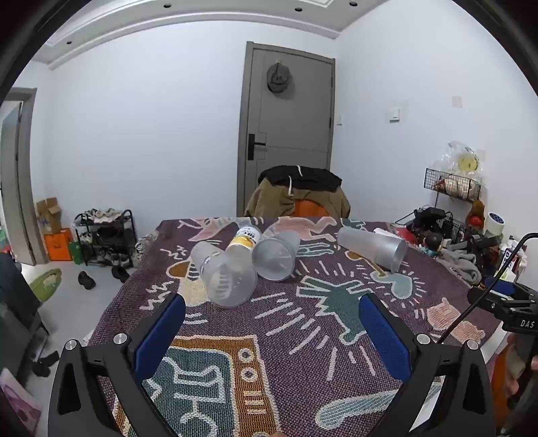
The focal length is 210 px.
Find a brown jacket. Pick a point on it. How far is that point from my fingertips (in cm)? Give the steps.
Where the fingertips would meet: pixel (270, 287), depth ≈ 13.1 cm
Brown jacket: pixel (269, 201), depth ≈ 118.2 cm
Ahead = object depth − fingertip depth = 118.2 − 13.1 = 105.1 cm
Right of the fingertips ≈ -0.5 cm
Down from the fingertips ≈ -22.1 cm
Total distance = √(ahead² + right² + down²) = √(105.1² + (-0.5)² + (-22.1)²) = 107.4 cm
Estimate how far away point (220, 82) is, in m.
1.400
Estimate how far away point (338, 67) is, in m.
1.458
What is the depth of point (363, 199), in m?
1.458
